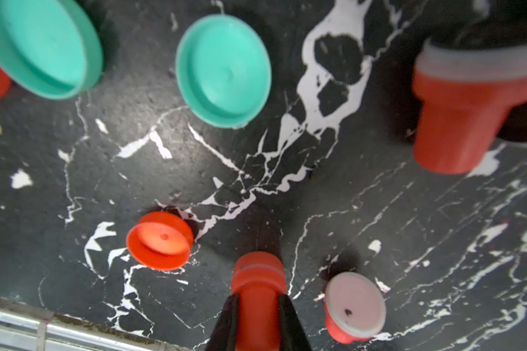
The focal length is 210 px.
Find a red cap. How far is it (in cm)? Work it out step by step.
Position in the image: (159, 240)
Edge pixels: (130, 230), (190, 251)
Size in the image = sqrt((190 - 130)^2 + (251 - 230)^2) = 64 px
Physical size: about 2.4 cm
Distance from the camera = focal length * physical size / size in the image = 210 * 2.4 / 64 = 7.9 cm
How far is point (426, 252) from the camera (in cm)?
9.6
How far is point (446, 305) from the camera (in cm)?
11.8
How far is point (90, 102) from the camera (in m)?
0.062
